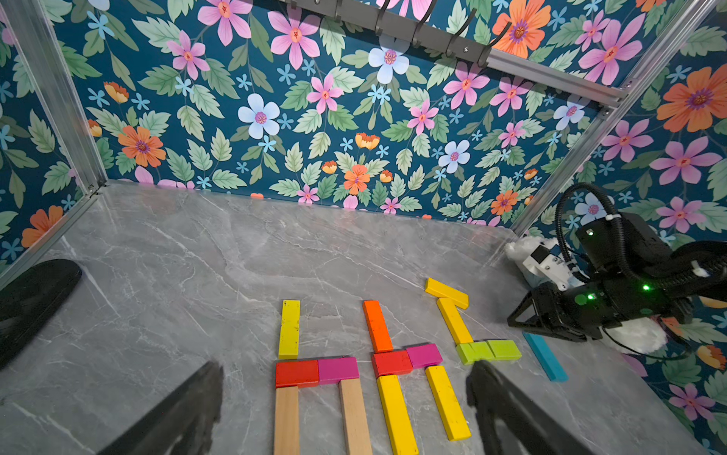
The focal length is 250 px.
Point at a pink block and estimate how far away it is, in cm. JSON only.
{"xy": [339, 368], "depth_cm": 38.0}
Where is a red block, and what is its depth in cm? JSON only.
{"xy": [294, 373], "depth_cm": 35.7}
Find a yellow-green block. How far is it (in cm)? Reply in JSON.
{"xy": [448, 405], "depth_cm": 38.0}
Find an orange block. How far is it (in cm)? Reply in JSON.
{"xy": [372, 308], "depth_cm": 47.0}
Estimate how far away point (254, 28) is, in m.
0.46
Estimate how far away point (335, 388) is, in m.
0.37
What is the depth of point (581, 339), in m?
0.42
